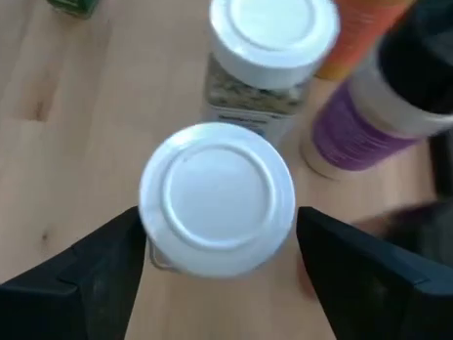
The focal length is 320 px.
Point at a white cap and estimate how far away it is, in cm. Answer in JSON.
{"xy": [219, 199], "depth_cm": 8.6}
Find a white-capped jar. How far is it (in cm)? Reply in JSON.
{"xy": [275, 23], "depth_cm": 10.8}
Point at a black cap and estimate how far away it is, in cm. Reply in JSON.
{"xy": [439, 46], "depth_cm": 10.3}
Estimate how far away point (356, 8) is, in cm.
16.9
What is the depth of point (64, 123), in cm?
26.1
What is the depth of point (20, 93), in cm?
26.9
